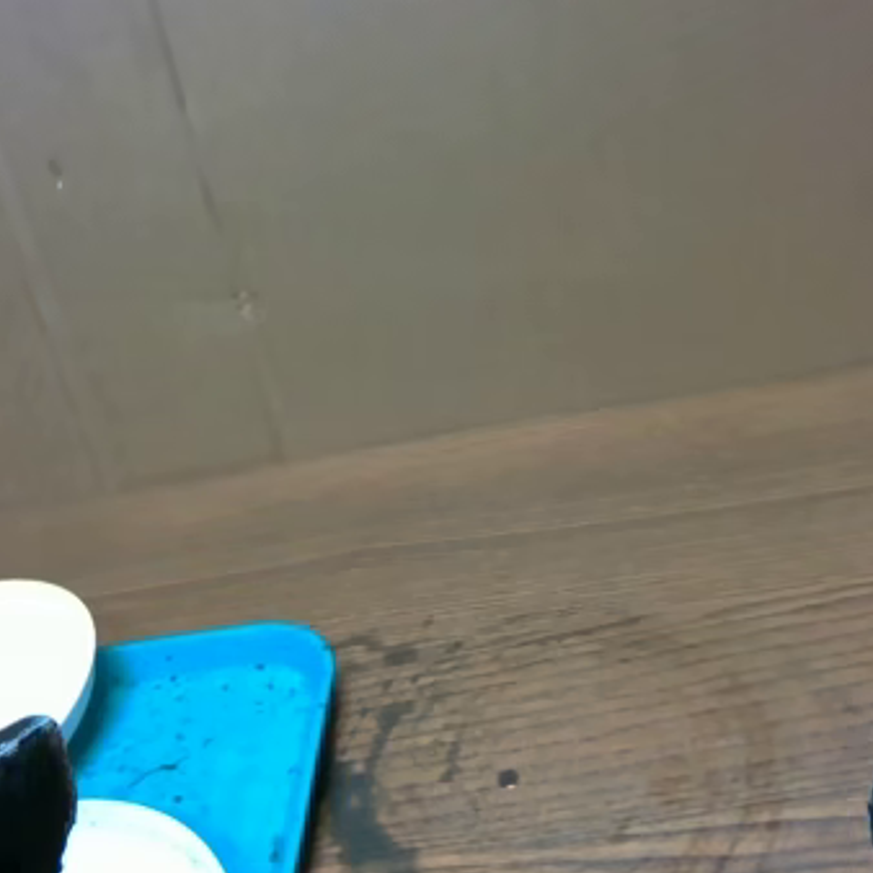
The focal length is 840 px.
Input: For the tray at pixel (207, 732), what's the left/right correction for the gripper? In millimeters, please. Roughly is fine.
Output: 118 mm to the left.
Input: Is the tray at pixel (207, 732) beyond where the jaws end up after a 300 mm advance along their pointing direction?
Output: No.
